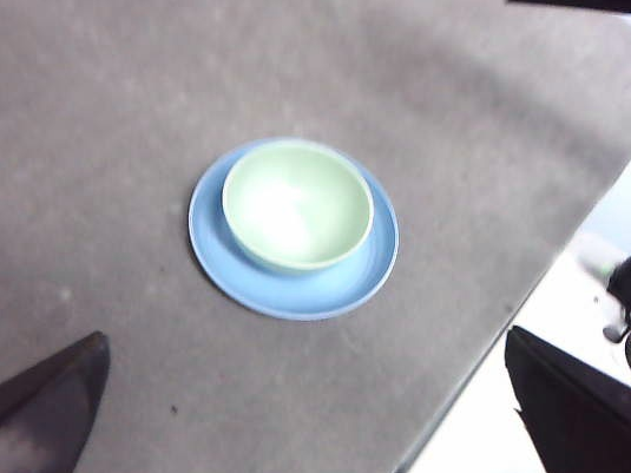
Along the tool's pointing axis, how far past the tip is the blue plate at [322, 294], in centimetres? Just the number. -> 32.3
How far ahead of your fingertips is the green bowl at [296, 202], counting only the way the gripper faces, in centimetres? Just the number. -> 40.1
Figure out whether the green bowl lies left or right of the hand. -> left
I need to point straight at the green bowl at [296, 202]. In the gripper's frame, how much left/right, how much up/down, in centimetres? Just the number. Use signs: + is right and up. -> [-1.4, -10.4]
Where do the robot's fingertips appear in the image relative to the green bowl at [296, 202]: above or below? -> below
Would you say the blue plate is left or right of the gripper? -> right
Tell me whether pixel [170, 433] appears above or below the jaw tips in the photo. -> below
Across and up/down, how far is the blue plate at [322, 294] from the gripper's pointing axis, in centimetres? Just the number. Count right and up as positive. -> [1.1, -16.5]
